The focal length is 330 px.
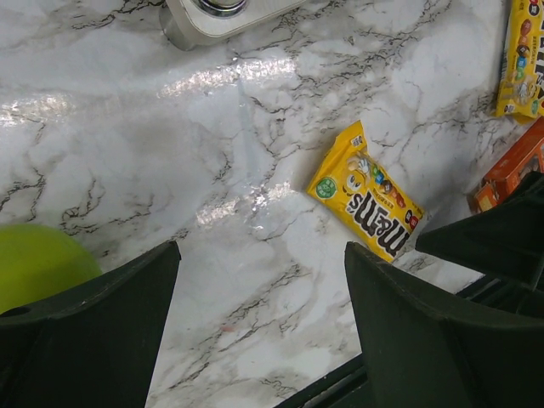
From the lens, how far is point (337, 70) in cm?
24.5

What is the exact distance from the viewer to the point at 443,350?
6.5cm

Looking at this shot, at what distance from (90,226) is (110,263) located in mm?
25

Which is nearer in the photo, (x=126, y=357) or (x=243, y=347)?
(x=126, y=357)

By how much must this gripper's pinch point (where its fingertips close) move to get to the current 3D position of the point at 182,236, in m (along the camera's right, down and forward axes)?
(-0.052, 0.000, 0.064)

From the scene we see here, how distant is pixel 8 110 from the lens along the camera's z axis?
0.159 metres

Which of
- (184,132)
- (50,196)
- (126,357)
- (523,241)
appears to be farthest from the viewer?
(523,241)

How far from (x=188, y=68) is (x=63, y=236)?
11.5 cm

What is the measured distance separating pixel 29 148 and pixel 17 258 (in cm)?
6.4

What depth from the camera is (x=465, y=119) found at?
0.327 meters

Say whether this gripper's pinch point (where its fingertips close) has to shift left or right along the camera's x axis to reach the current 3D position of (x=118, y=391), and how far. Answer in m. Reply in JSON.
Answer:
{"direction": "left", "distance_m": 0.038}

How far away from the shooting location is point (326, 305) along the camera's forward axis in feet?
0.935

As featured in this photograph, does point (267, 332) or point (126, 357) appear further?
point (267, 332)

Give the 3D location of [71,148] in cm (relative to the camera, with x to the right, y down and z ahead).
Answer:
(-10.7, -3.2, 17.5)

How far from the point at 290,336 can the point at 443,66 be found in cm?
27.3

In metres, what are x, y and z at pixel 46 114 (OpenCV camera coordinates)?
(-0.115, -0.047, 0.167)

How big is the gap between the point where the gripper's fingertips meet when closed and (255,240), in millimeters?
90

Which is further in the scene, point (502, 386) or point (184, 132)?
point (184, 132)

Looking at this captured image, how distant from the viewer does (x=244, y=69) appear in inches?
8.32

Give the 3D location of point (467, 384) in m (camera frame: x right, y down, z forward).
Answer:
(0.035, 0.032, 0.060)

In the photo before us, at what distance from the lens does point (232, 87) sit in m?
0.210

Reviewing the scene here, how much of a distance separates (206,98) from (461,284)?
1.143 feet

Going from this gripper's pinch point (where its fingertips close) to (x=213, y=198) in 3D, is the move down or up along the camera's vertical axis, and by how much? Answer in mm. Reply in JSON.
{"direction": "up", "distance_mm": 25}

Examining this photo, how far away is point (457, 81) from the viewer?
0.311 m

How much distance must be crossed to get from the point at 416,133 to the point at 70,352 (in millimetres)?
300

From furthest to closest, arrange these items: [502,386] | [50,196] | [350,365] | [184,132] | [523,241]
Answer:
1. [350,365]
2. [523,241]
3. [184,132]
4. [50,196]
5. [502,386]

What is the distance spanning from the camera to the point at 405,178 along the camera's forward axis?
30.1cm
